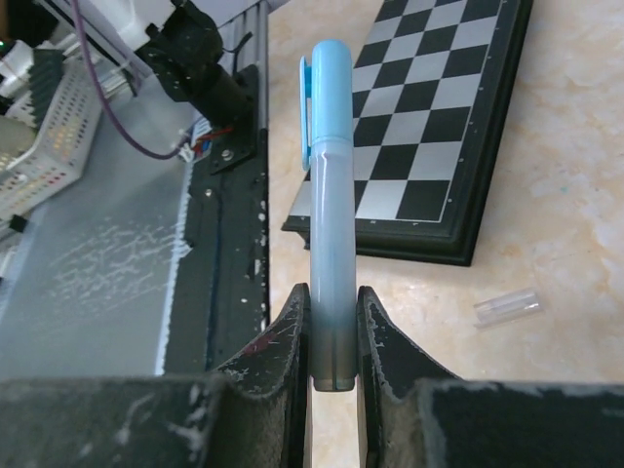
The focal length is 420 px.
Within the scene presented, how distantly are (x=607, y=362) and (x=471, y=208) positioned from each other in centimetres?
13.1

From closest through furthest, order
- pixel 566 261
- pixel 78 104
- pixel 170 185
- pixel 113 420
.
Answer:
pixel 113 420
pixel 566 261
pixel 170 185
pixel 78 104

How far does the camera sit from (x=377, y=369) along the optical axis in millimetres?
77

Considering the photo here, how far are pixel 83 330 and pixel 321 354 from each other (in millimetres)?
517

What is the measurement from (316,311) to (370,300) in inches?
0.68

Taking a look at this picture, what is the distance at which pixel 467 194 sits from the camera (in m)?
0.286

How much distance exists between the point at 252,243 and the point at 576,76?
33.2 cm

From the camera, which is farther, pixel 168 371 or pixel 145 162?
pixel 145 162

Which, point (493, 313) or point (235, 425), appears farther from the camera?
point (493, 313)

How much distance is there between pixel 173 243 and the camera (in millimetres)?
510

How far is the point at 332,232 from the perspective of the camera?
0.128 meters

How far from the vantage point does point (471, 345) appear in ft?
0.888

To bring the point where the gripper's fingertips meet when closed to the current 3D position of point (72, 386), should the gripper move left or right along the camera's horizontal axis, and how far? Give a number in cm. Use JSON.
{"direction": "left", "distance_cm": 3.0}

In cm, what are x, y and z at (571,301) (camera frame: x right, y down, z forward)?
(16.3, 4.3, 24.9)

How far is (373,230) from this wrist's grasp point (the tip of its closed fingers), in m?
0.173

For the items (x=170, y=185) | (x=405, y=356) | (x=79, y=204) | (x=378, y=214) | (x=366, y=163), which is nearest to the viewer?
(x=405, y=356)

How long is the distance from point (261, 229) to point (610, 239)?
0.309 metres

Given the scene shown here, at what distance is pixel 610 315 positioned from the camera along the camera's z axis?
9.19 inches

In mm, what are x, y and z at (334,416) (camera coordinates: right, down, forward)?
(17, 131, 299)

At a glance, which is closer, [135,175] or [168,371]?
[168,371]

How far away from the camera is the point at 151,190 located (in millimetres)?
607

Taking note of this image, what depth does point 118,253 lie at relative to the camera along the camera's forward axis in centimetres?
56.4

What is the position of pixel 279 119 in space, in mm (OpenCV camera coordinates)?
(-40, -144, 536)

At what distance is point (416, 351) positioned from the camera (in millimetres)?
87

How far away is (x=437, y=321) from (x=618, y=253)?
0.406ft

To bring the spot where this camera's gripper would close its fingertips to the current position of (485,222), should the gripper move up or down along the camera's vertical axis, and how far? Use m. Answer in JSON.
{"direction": "up", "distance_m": 0.030}

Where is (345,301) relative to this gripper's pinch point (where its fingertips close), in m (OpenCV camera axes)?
(0.000, -0.002, -0.024)
